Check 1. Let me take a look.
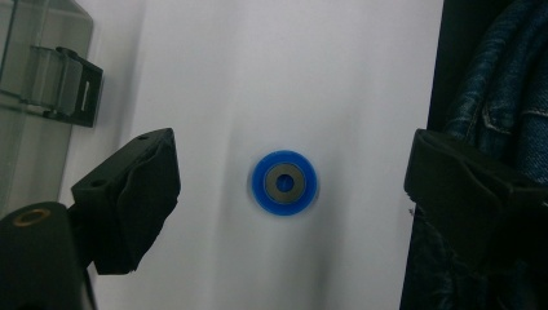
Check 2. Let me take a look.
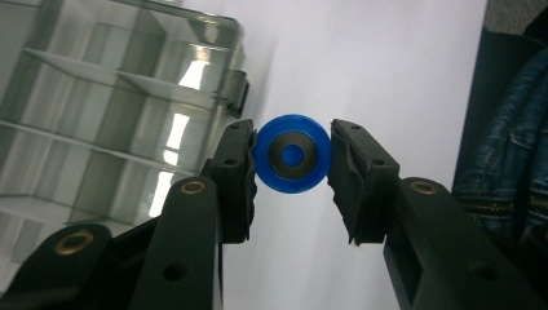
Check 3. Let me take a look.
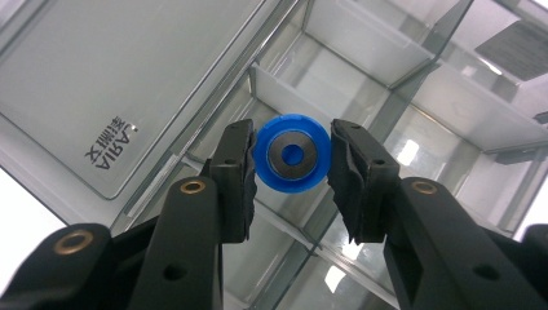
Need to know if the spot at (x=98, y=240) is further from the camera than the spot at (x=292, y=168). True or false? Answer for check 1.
false
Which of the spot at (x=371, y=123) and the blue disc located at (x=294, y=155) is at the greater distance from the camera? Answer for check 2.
the spot at (x=371, y=123)
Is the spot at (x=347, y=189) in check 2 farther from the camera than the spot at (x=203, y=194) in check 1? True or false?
false
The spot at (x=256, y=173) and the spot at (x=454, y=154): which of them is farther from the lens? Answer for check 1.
the spot at (x=256, y=173)
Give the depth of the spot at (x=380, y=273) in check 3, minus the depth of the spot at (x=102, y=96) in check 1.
20mm
